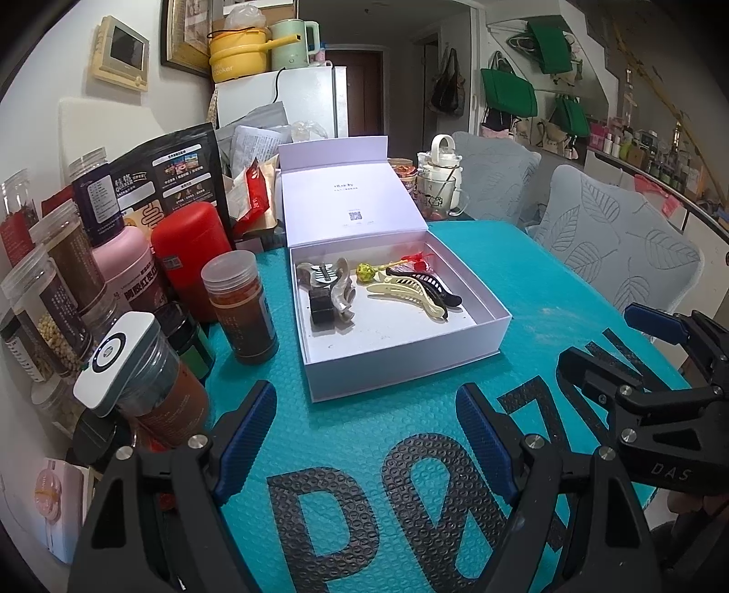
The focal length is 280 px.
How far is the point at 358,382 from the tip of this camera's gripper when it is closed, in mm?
137

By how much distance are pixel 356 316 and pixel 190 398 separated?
221mm

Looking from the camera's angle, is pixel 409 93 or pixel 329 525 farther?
pixel 409 93

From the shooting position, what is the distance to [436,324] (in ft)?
1.13

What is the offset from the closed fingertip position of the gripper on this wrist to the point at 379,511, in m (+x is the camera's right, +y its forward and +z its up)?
(0.014, 0.052, -0.128)

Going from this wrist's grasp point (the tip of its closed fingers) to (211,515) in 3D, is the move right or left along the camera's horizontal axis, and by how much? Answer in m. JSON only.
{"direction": "left", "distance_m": 0.037}

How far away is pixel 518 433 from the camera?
7.7 cm

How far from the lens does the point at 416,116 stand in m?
2.67

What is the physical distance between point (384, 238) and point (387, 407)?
261mm

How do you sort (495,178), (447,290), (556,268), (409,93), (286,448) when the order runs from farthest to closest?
(409,93), (495,178), (556,268), (447,290), (286,448)

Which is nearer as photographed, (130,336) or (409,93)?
(130,336)

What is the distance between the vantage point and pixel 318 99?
2.758 feet

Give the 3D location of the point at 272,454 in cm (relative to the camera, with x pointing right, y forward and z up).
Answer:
(-8.3, 22.2, -13.3)

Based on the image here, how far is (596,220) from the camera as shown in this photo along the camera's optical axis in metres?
0.45

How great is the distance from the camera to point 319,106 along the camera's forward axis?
0.86m

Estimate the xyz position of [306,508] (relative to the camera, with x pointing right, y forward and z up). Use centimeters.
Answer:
(-4.7, 18.4, -16.4)

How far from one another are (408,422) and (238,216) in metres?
0.42

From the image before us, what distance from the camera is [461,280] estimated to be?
14.24 inches

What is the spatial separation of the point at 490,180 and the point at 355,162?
1.784 feet

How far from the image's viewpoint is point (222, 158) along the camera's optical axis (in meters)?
0.57

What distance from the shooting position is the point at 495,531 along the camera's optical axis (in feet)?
0.51

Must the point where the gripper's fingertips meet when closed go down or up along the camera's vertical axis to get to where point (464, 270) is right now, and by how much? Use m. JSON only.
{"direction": "up", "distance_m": 0.086}

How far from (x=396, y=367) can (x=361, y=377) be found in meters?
0.04

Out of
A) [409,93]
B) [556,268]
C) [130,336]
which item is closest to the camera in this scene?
[130,336]

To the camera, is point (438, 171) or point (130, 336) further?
point (438, 171)

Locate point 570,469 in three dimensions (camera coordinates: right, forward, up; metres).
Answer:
(0.064, 0.058, -0.049)

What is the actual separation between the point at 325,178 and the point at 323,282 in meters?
0.25
